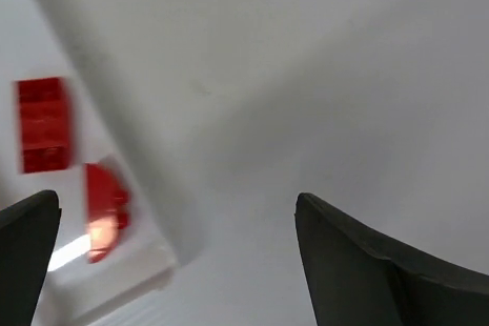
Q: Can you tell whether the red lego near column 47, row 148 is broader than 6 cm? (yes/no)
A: No
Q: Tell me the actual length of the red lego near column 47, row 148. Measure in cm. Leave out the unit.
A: 6.2
